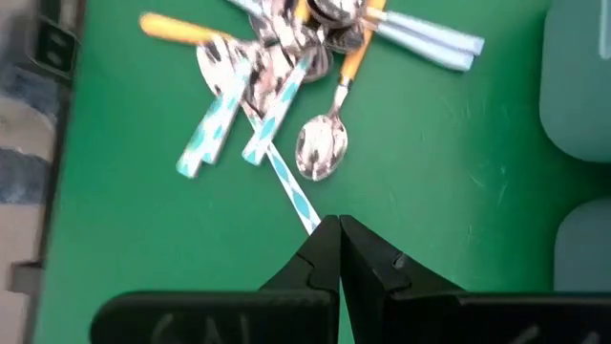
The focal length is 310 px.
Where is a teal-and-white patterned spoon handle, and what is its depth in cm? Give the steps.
Pixel: (253, 153)
Edge pixels: (249, 162), (307, 51)
Size in pixels = √((307 − 249)² + (162 − 51)²) = 125 px
Actual size ≈ 10.9 cm
Depth = focal length × actual size / size in pixels = 310 × 10.9 / 125 = 27.0 cm
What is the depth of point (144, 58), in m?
0.30
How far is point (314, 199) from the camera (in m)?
0.27
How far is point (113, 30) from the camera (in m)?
0.31
